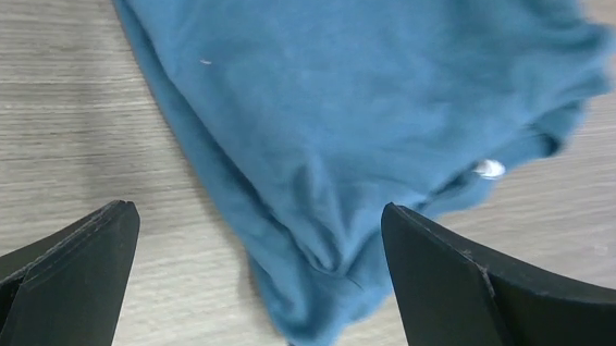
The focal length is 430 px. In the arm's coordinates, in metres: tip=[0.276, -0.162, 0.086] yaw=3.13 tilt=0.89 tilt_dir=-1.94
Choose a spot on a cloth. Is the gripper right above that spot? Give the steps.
Cloth: at (341, 51)
Going straight down, the gripper lands at: (213, 193)
Gap right in the image: about 0.062 m
Gap up in the image: about 0.068 m
Image right, in the arm's axes = (cos(yaw), sin(yaw)) = (cos(3.13), sin(3.13)) = (-1.000, 0.012)
Image up, in the arm's axes = (-sin(yaw), cos(yaw)) = (-0.012, -1.000)
Move = gap right * image right + gap up * image up = 0.062 * (-1.000, 0.012) + 0.068 * (-0.012, -1.000) = (-0.063, -0.067) m
Goal = tip + move = (0.276, -0.162) + (-0.063, -0.067) = (0.213, -0.229) m
Distance to move = sqrt((-0.063)^2 + (-0.067)^2) = 0.092 m
Lined up (within 0.02 m)? 0.092 >= 0.02, so no
